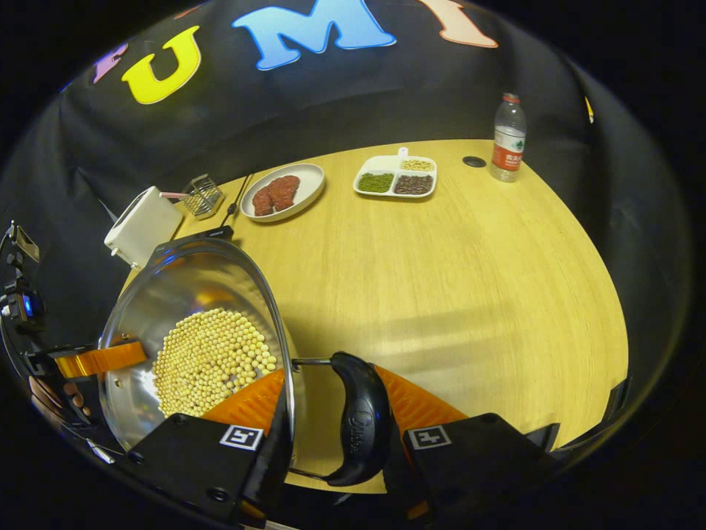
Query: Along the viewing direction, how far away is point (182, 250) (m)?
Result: The camera is 0.178 m from point (182, 250).
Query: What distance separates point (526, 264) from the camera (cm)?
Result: Estimated at 27.3 cm.
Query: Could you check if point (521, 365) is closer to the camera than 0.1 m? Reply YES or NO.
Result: NO
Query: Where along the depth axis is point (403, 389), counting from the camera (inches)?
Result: Point (403, 389) sits about 4.0 in away.
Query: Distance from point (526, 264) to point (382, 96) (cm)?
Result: Estimated: 54.6 cm.
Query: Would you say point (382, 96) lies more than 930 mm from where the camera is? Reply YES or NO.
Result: NO
